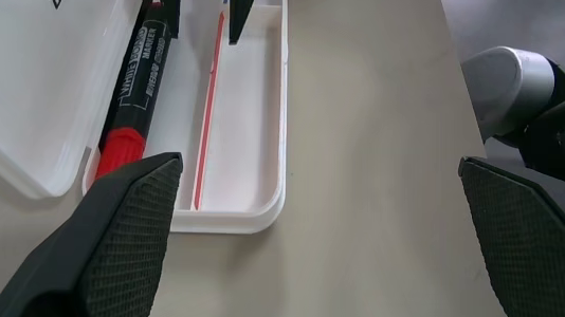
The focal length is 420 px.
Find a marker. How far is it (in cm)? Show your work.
Pixel: (135, 95)
Opposite edges: (118, 88), (156, 97)
Size in the image = sqrt((156 - 118)^2 + (97 - 88)^2) = 39 px
Physical size ≈ 1.9 cm
Depth = focal length * physical size / size in the image = 420 * 1.9 / 39 = 20.5 cm
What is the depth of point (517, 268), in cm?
7.8
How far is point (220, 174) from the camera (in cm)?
19.0
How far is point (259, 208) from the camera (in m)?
0.171
